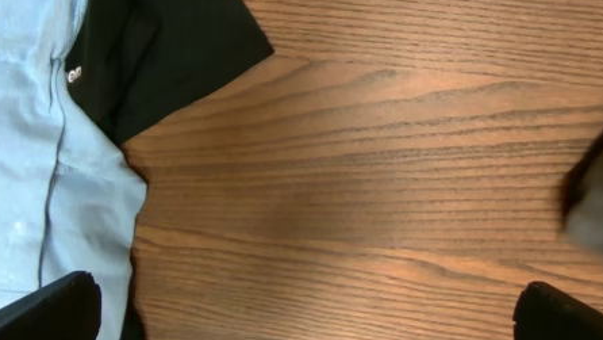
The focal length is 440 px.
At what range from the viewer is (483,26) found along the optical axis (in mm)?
275

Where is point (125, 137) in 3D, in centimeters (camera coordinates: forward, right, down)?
(29.6, -11.8, -2.2)

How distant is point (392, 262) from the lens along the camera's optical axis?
0.30 meters

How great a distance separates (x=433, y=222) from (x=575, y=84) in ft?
0.42

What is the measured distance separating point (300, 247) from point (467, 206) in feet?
0.38

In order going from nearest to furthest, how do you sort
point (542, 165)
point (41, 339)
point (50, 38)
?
point (41, 339)
point (50, 38)
point (542, 165)

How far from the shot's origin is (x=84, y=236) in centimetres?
29.0

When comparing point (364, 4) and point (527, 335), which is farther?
point (364, 4)

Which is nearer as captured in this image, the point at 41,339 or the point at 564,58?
the point at 41,339

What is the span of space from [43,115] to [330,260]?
8.02 inches

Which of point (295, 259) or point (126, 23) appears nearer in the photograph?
point (126, 23)

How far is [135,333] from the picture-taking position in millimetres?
315

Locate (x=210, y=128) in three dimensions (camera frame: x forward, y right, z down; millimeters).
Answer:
(295, -61, -28)

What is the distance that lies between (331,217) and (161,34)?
0.17 metres

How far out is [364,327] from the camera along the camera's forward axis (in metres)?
0.31

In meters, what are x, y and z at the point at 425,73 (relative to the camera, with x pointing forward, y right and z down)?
(0.282, 0.081, -0.063)

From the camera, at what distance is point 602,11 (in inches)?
10.59

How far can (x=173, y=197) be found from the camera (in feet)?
1.00

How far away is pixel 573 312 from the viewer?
0.08 m

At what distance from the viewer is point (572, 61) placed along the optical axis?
27.5cm

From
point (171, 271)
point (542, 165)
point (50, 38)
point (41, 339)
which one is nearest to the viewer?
point (41, 339)

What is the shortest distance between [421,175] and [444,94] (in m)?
0.06

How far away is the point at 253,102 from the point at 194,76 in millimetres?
42
